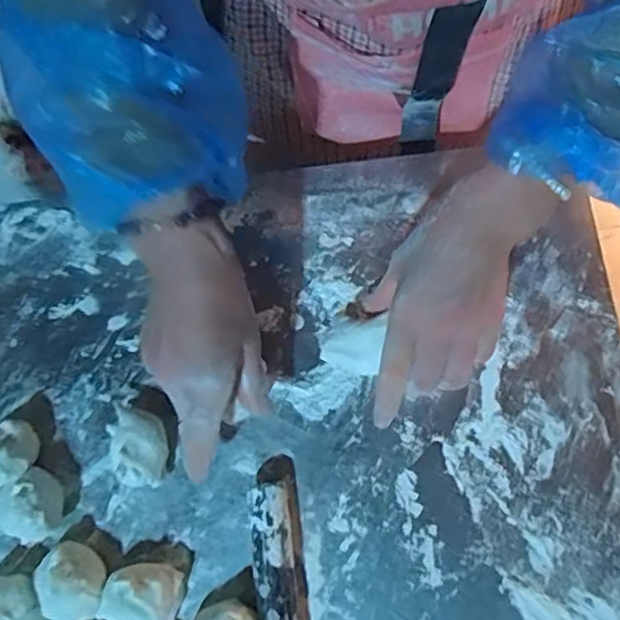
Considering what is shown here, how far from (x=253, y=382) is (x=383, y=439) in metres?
0.11

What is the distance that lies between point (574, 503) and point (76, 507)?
36.7cm

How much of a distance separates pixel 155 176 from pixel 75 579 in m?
0.28

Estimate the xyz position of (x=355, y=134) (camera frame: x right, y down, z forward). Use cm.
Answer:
(4.5, -16.7, 56.5)

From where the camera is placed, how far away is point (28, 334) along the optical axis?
51.1 centimetres

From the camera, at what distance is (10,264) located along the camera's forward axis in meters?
0.53

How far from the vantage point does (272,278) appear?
0.49 meters

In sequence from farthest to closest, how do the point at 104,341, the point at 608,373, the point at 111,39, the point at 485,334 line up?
the point at 104,341, the point at 608,373, the point at 485,334, the point at 111,39

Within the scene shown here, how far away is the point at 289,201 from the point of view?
0.51m

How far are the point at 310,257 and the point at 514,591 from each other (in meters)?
0.29

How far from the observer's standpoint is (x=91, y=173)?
336 mm

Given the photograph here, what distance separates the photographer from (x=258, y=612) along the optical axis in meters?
0.42

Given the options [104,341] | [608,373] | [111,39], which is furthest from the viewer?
[104,341]

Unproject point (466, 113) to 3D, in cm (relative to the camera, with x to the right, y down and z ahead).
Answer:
(14.6, -18.3, 54.4)

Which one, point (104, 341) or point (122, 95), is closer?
point (122, 95)

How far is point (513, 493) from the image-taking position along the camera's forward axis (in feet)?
1.41

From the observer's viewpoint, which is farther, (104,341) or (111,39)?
(104,341)

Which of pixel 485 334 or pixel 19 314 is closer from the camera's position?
pixel 485 334

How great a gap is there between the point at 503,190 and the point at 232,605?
326mm

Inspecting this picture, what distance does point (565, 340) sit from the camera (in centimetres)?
45.1

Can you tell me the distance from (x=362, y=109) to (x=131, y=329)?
10.96 inches

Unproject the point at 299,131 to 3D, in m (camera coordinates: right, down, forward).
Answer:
(-0.009, -0.177, 0.594)

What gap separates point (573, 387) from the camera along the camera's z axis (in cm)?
44.2
